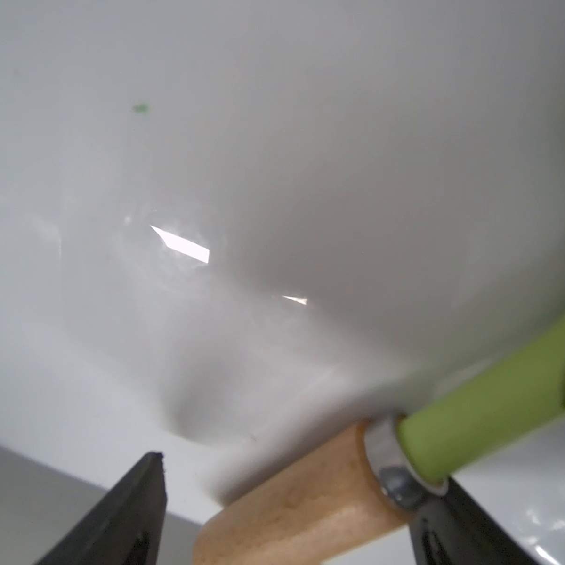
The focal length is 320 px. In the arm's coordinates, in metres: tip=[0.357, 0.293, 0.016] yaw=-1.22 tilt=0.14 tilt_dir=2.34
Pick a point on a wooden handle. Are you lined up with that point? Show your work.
Wooden handle: pixel (319, 509)
Going straight down, the gripper lands at: (284, 465)
Offset right in the picture ≈ 0.010 m
Offset up in the picture ≈ 0.009 m, after correcting for the viewing angle (in raw pixels, the point is below the landing spot)
Picture right, in the arm's axes = (cos(yaw), sin(yaw)) = (cos(-1.22), sin(-1.22)) = (0.344, -0.939)
Picture up, in the arm's axes = (-sin(yaw), cos(yaw)) = (0.939, 0.344)
Move = offset right × picture right + offset up × picture up = 0.010 × (0.344, -0.939) + 0.009 × (0.939, 0.344) = (0.012, -0.006) m
Goal = tip + move = (0.357, 0.293) + (0.012, -0.006) = (0.369, 0.287) m
Distance to move = √(0.012² + (-0.006)²) = 0.013 m
Lined up (within 0.02 m)? 0.013 < 0.02, so yes
